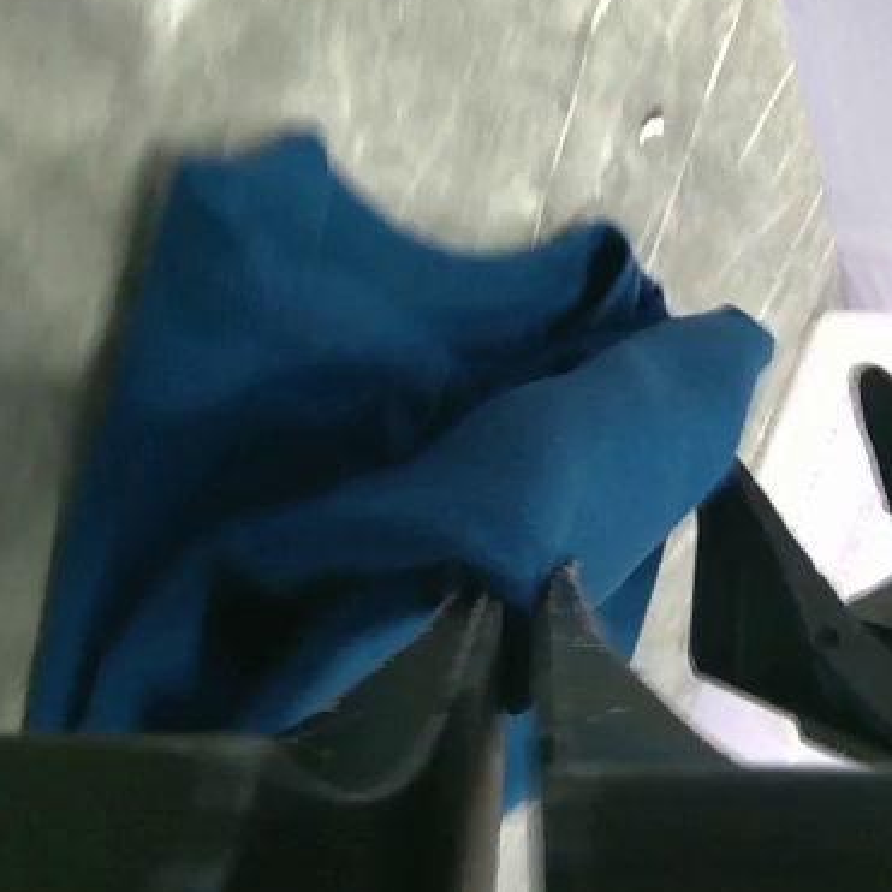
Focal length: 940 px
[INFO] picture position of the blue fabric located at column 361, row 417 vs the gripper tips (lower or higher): Higher.
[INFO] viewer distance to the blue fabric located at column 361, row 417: 20.8 centimeters.
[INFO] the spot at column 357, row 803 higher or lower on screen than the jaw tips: Lower.
